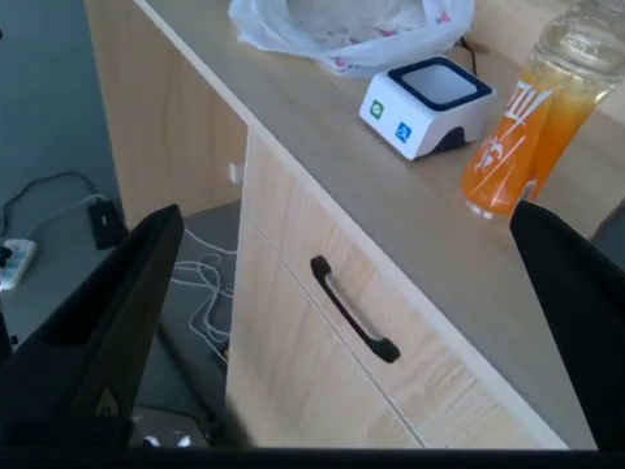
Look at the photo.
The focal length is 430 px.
I'm wondering how far the scanner near (x=427, y=106) is from the orange bottle near (x=529, y=124). Answer: 4.4 inches
Between the orange bottle near (x=529, y=124) and the scanner near (x=427, y=106), which is nearer the lens? Answer: The orange bottle, I think.
What depth would a depth sensor at the camera report for the point at (x=300, y=68)? Answer: 21.2 inches or so.
What distance separates the point at (x=603, y=141) from the camera? Answer: That's 21.2 inches.
how far away is the point at (x=339, y=201) from the point at (x=559, y=141) Answer: approx 7.3 inches
What distance is the point at (x=559, y=141) from the camera at? Answer: The camera is 13.2 inches from the point at (x=559, y=141).
Can you measure the point at (x=330, y=34) to the point at (x=119, y=50)? Answer: Straight line: 31.9 inches.
Between the point at (x=330, y=34) and the point at (x=113, y=196), which is nearer the lens? Answer: The nearer one is the point at (x=330, y=34).
